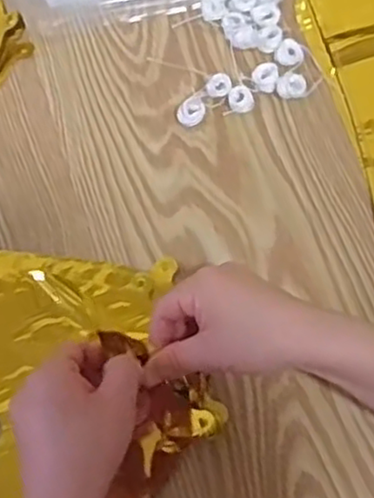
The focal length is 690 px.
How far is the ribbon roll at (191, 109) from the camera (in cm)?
51.5
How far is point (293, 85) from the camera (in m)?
0.522
